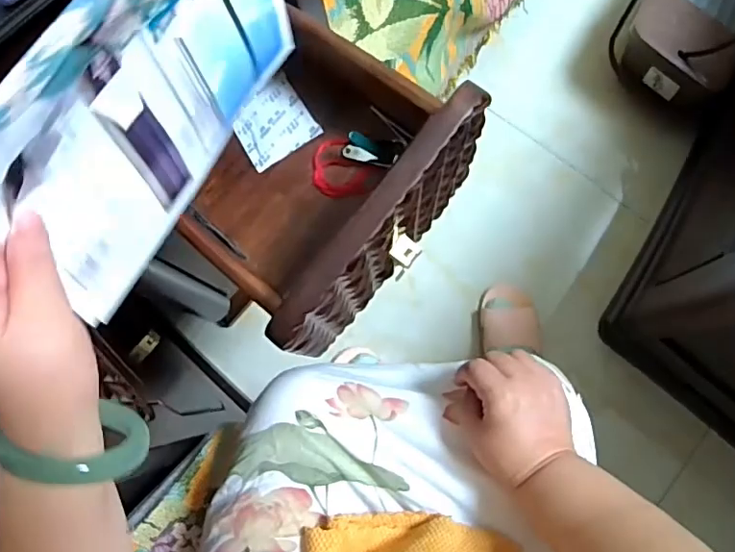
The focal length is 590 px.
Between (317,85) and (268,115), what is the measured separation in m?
0.050

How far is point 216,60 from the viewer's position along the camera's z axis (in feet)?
0.951

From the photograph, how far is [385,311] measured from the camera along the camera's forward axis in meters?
0.940

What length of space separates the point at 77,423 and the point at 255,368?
0.797m

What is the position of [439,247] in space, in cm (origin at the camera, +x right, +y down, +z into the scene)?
(11.6, -4.3, 94.1)

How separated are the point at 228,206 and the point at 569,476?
0.341m

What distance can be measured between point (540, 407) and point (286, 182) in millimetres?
271

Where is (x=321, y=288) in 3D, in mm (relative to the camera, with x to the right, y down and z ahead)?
(-27, 7, 345)

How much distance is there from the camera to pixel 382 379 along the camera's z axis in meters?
0.502

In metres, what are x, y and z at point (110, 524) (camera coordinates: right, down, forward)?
(-0.115, 0.125, 0.248)

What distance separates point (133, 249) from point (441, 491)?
0.307 meters

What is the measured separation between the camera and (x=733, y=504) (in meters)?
0.866

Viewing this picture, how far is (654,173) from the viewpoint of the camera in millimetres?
977

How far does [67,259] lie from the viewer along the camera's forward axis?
0.249 m

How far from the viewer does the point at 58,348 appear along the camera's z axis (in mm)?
207

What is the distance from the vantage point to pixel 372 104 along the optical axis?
0.474m

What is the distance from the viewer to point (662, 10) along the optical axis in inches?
32.67
